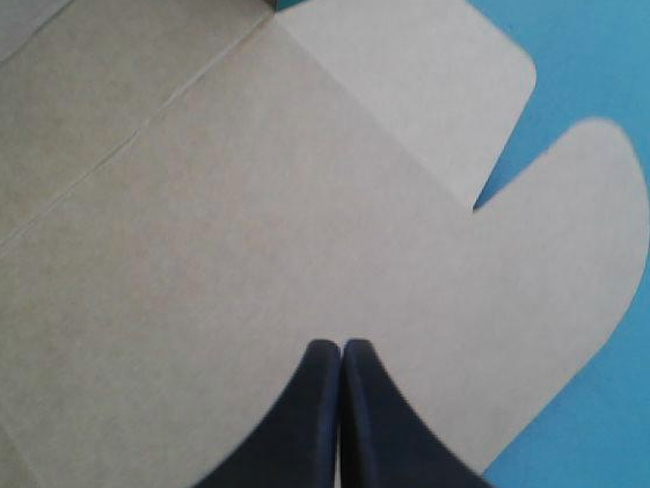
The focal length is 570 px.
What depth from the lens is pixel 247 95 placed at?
0.413 m

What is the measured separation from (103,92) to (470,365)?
1.013ft

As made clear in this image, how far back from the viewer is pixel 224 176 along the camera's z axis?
38.9cm

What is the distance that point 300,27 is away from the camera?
1.442 ft

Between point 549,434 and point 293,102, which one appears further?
point 293,102

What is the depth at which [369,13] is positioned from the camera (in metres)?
0.450

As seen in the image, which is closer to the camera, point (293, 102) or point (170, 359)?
point (170, 359)

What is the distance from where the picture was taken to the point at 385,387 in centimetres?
9.8

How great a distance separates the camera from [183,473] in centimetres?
31.9

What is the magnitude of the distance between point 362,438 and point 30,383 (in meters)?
0.311

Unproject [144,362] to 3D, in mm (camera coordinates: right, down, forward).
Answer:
(-106, 69, 342)

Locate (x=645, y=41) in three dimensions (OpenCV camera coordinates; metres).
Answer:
(0.255, -0.161, 0.451)

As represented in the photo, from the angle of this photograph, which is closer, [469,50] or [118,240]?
[118,240]

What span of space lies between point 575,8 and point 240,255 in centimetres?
34.0

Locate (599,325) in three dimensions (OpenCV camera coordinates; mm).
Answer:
(171, 50, 358)

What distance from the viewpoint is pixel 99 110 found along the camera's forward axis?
0.401m

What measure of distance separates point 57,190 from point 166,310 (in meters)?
0.112

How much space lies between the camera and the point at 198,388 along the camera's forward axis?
336mm

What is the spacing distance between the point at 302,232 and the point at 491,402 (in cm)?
15.6

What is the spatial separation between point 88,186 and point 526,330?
29.7cm

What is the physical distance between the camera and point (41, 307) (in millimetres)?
352
